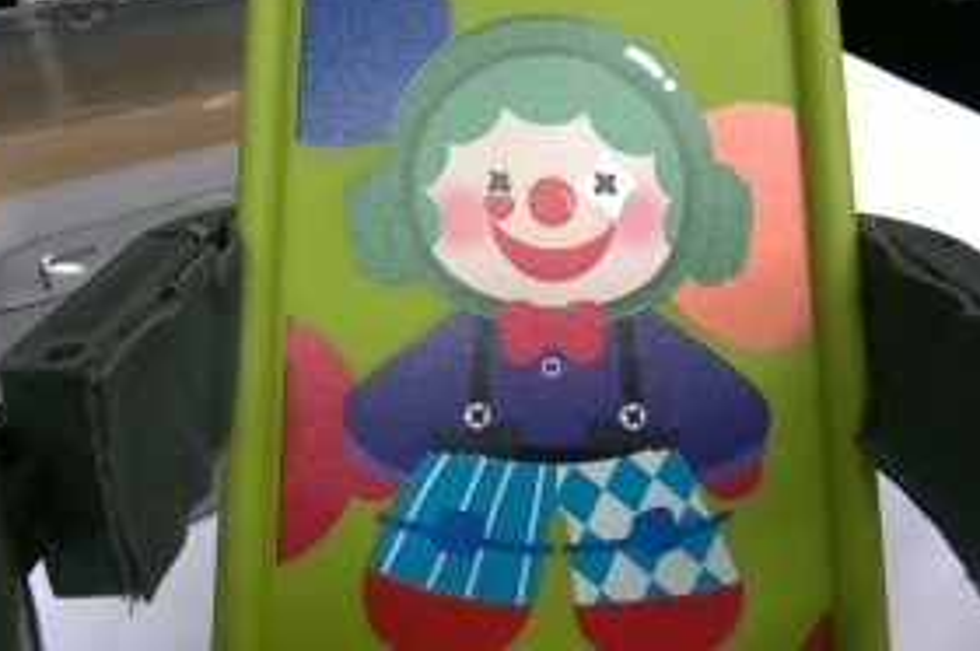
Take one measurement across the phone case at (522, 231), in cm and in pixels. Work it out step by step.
Actual size ≈ 6.7 cm
Edges: (243, 231), (855, 231)
Size in pixels = 855 − 243 = 612 px
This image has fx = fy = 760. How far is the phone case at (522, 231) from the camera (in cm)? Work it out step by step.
Distance = focal length × actual size ÷ size in pixels = 760 × 6.7 ÷ 612 = 8.3 cm
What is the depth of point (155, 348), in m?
0.065
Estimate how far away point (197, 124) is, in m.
0.365
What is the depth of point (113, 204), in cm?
34.4
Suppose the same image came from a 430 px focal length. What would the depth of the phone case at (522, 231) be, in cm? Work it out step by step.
Distance = focal length × actual size ÷ size in pixels = 430 × 6.7 ÷ 612 = 4.7 cm
